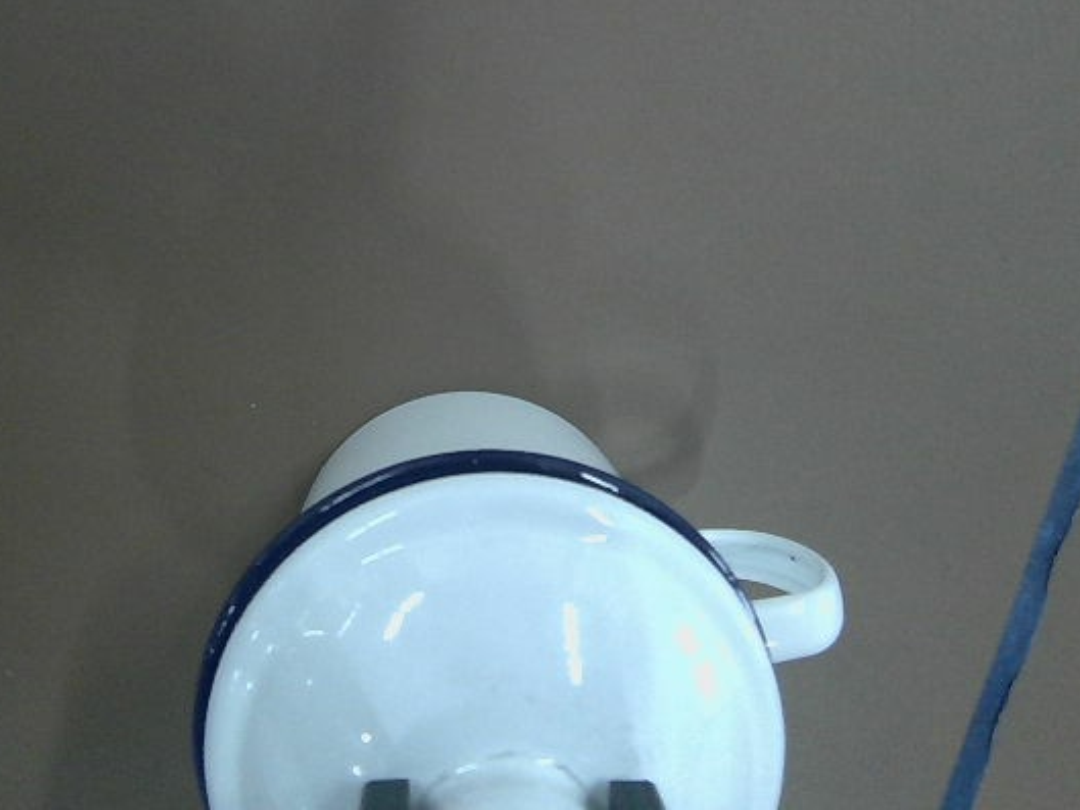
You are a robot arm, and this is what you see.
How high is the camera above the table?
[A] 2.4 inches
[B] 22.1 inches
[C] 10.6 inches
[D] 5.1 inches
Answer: [C] 10.6 inches
